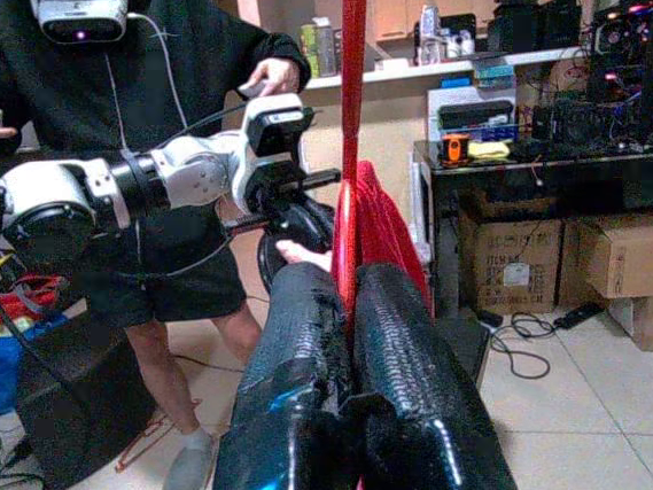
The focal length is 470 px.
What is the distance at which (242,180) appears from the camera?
1.392ft

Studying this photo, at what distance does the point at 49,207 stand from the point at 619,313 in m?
1.652

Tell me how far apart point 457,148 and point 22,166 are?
1.200 meters

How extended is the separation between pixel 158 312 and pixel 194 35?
558 millimetres

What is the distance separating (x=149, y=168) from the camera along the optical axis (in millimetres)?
421

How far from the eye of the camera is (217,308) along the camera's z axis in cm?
99.2

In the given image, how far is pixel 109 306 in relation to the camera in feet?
3.030

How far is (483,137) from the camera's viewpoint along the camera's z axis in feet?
5.072

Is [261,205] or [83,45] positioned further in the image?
[83,45]

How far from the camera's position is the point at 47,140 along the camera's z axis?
806mm

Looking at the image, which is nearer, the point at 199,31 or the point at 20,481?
the point at 199,31

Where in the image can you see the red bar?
(351, 103)

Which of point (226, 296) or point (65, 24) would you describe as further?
point (226, 296)

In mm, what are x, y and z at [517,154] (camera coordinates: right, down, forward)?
(581, -276, 1427)

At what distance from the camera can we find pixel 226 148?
18.16 inches

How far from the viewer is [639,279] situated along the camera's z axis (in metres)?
1.347

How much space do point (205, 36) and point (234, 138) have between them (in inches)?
18.63

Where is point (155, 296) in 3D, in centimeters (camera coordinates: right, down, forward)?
(-35.9, 10.9, 95.3)
